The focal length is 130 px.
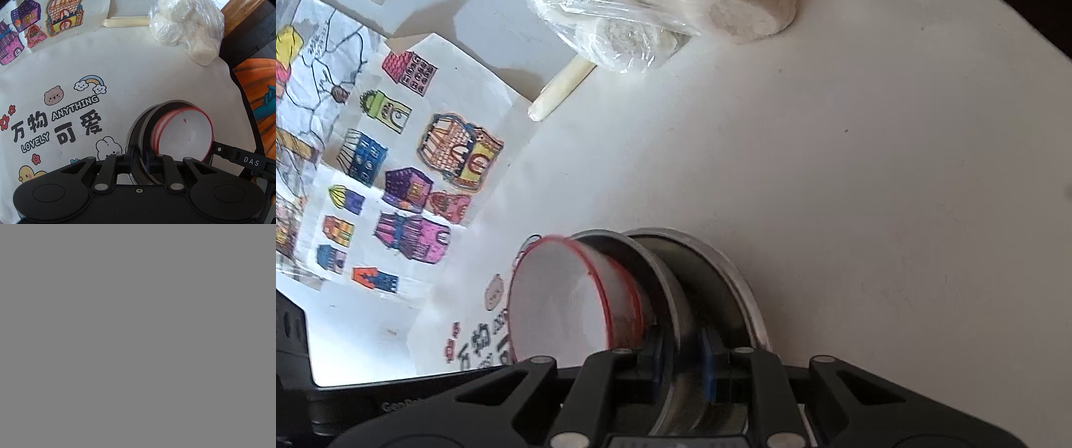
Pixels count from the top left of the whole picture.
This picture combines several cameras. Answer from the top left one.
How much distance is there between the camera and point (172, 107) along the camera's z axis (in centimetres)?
16.0

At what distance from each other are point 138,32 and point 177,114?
0.804 feet

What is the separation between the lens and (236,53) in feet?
1.434

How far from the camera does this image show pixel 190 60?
0.295 m

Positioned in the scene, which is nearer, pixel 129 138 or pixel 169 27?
pixel 129 138

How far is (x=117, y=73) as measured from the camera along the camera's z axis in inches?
9.00

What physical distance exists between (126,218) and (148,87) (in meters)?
0.224

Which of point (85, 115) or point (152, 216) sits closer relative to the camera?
point (152, 216)

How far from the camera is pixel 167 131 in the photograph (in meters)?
0.146

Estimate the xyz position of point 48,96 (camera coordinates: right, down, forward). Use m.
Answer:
(-0.158, -0.038, 0.181)

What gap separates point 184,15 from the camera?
19.2cm

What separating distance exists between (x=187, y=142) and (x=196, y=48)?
0.234 m

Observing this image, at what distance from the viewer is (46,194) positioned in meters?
0.043

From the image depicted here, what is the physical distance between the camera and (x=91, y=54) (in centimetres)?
22.2

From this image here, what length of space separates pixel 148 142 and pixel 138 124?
0.114 feet

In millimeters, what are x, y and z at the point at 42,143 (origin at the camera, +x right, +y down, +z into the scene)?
(-157, 41, 162)

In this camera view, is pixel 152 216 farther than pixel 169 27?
No

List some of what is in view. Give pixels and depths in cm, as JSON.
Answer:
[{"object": "cream stick", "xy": [126, 22], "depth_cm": 24.7}, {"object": "steel plate", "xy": [146, 120], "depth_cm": 15.2}, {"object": "cloth", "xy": [121, 69], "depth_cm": 23.3}]
